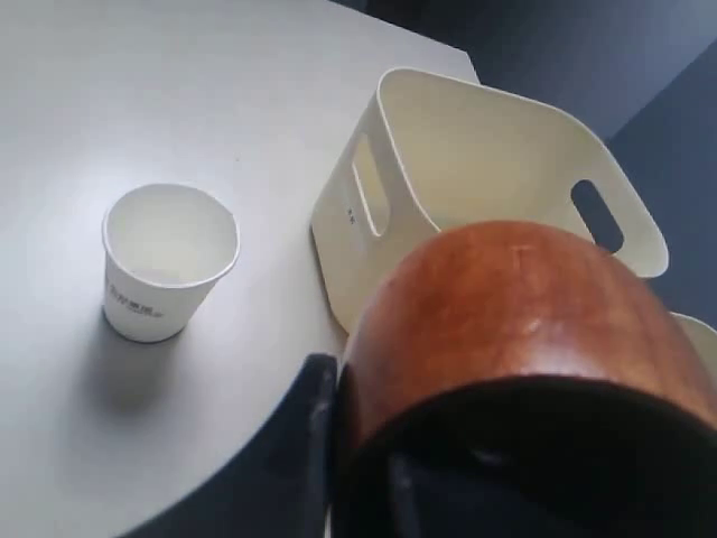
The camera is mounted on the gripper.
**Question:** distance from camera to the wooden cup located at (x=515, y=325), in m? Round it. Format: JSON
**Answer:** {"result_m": 0.08}

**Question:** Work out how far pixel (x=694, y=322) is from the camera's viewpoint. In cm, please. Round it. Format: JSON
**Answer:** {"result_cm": 39}

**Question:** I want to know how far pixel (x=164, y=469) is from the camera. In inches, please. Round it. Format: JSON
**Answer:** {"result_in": 12}

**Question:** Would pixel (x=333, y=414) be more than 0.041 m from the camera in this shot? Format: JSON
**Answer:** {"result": true}

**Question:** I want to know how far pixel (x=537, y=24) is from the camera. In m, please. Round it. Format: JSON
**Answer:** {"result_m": 1.29}

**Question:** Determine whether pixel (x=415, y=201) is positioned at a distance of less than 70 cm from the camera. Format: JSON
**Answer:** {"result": true}

